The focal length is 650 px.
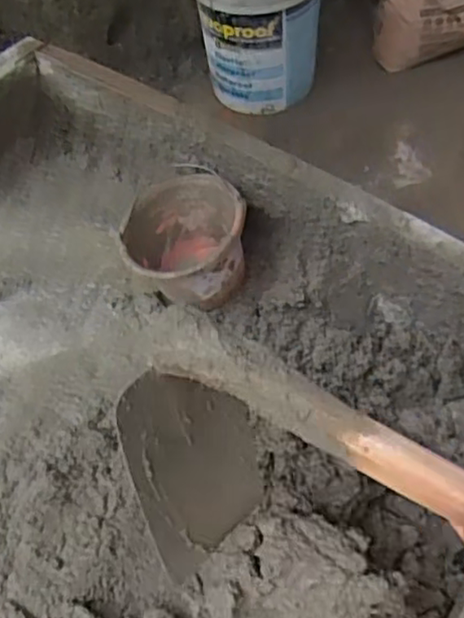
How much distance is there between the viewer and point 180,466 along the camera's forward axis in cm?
67.9

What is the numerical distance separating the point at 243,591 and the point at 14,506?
0.461m

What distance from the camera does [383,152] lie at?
1.501 m

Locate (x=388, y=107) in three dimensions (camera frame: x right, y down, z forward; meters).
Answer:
(0.381, -0.493, 1.572)

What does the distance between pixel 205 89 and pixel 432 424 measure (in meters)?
1.072

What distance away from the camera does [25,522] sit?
955mm

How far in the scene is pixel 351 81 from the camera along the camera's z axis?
160.9 centimetres

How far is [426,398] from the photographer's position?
106.7cm

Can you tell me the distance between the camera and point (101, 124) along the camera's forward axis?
4.527 ft

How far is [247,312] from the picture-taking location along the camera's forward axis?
1.171 metres

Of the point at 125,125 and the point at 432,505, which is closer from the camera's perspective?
the point at 432,505

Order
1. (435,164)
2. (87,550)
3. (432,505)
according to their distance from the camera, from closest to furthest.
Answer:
(432,505) < (87,550) < (435,164)

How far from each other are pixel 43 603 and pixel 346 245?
696mm

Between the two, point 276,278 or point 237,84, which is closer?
point 276,278

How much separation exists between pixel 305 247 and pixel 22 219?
25.32 inches

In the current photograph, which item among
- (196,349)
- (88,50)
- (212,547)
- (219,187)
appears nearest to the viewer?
(196,349)

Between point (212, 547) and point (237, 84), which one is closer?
point (212, 547)

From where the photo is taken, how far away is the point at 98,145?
1420 mm

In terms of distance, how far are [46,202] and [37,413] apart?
0.519 m

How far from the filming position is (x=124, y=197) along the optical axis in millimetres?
1404

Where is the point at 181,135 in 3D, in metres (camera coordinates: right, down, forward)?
(-0.095, -0.332, 1.216)

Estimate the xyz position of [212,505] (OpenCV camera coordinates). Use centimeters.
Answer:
(-2.2, 20.4, 71.3)

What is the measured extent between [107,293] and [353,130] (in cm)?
72.0
